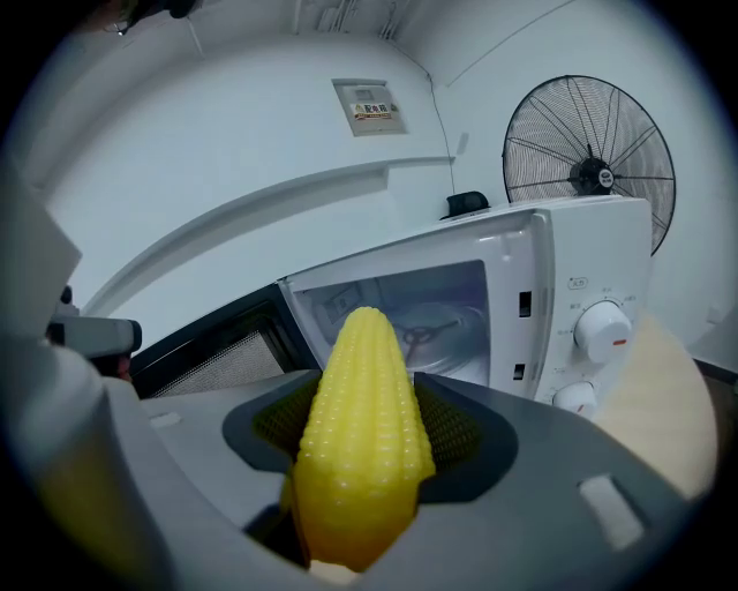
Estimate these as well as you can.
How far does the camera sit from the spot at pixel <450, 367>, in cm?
24.2

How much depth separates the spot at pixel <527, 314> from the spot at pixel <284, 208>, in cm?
84.1

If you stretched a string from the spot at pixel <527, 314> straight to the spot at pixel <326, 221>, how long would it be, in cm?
113.4

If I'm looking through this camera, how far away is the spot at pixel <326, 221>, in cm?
106.2

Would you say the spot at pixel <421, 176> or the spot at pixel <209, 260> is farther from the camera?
spot at pixel <421, 176>

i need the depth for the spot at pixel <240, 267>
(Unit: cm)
92.3

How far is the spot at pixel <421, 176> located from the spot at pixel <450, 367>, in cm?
132.5

